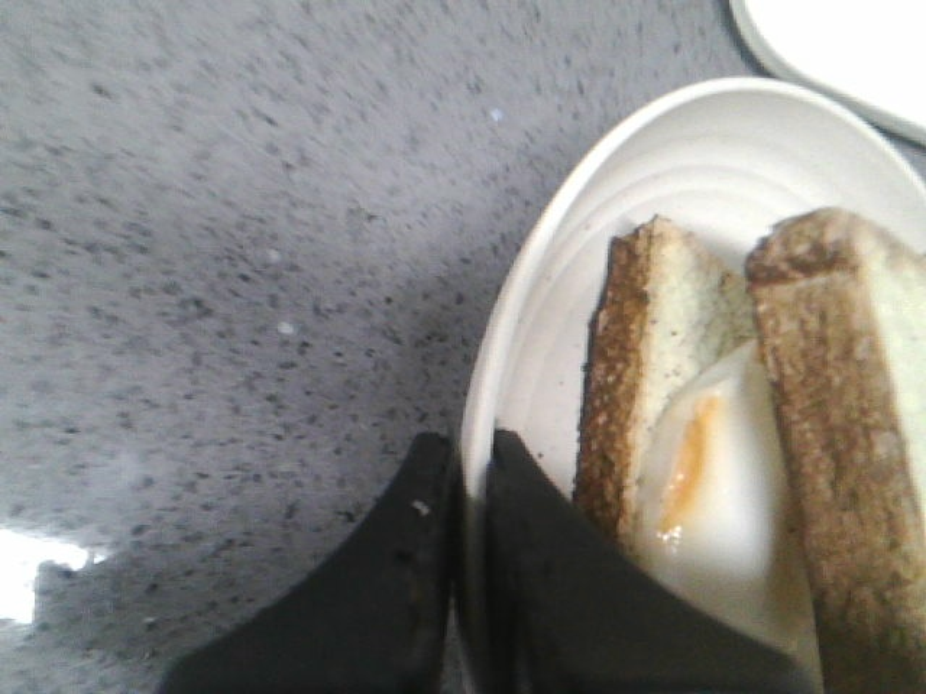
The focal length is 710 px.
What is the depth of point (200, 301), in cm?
16.3
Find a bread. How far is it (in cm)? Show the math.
Pixel: (673, 310)
Opposite edges: (574, 484), (704, 248)
Apparent size = √((704 - 574)² + (484 - 248)²) = 269 px
True size ≈ 6.2 cm
Depth = focal length · true size / apparent size = 710 · 6.2 / 269 = 16.4 cm
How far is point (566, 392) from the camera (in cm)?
16.2
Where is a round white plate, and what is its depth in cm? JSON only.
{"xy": [734, 155], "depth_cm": 18.1}
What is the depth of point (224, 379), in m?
0.162
